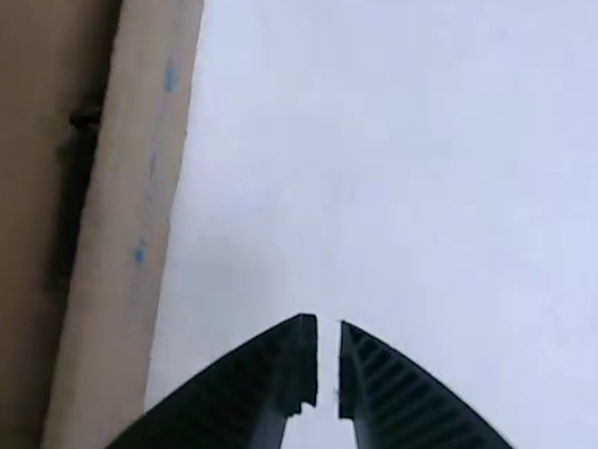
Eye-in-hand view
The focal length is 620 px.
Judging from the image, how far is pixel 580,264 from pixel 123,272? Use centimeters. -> About 12.0 cm
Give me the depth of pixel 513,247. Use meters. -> About 0.169 m
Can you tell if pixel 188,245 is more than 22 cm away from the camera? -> No
